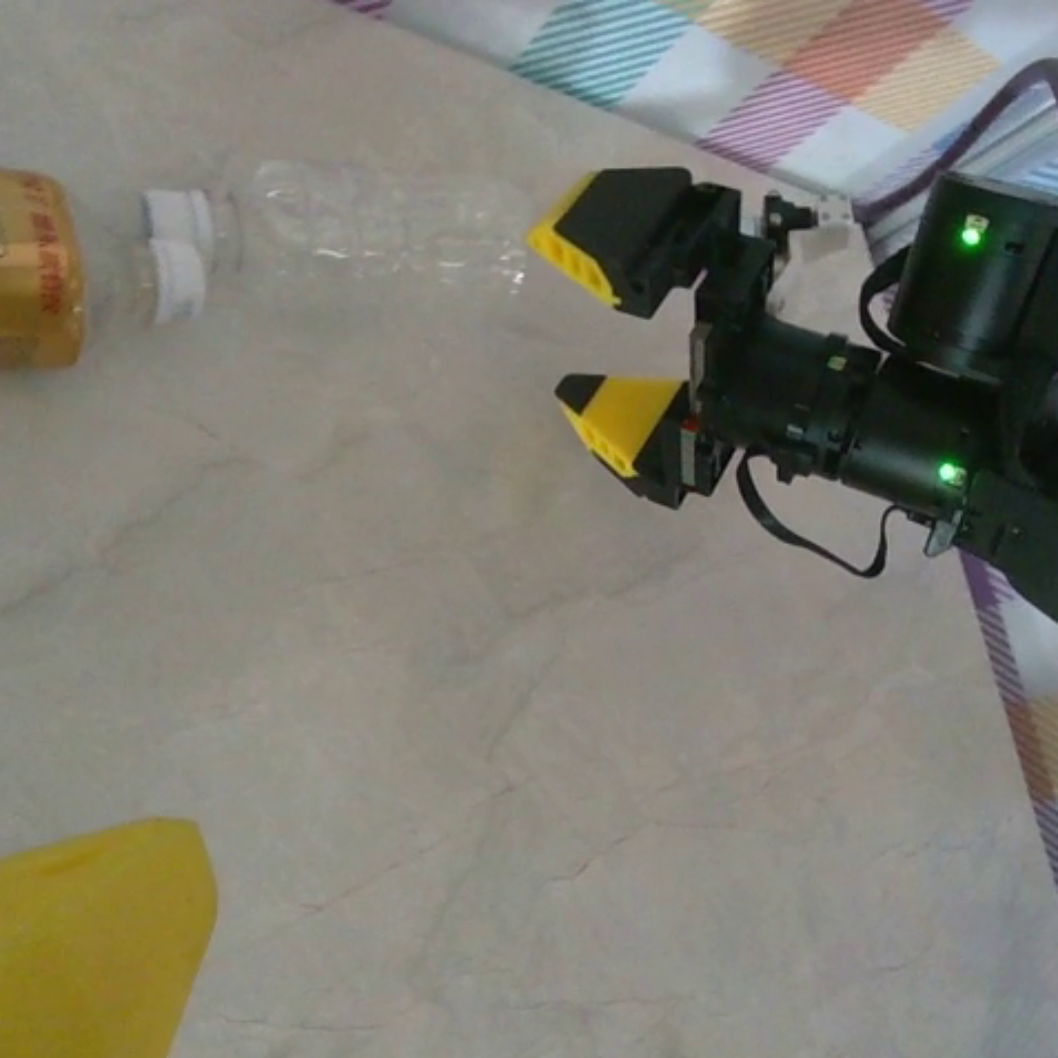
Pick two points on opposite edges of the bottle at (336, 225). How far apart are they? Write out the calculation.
True size ~ 6.2 cm
Edges: (336, 165), (336, 300)
Size in pixels = 300 - 165 = 135 px
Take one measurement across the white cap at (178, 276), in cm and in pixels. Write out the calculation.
True size ~ 2.8 cm
Edges: (176, 243), (181, 321)
Size in pixels = sqrt((181 - 176)**2 + (321 - 243)**2) = 78 px
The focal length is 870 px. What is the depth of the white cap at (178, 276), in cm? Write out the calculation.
Distance from the camera = focal length * true size / size in pixels = 870 * 2.8 / 78 = 31.2 cm
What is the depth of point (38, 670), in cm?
29.2
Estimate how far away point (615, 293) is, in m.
0.331
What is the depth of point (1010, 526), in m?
0.303
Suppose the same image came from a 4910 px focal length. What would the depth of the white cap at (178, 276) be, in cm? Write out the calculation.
Distance from the camera = focal length * true size / size in pixels = 4910 * 2.8 / 78 = 176.3 cm
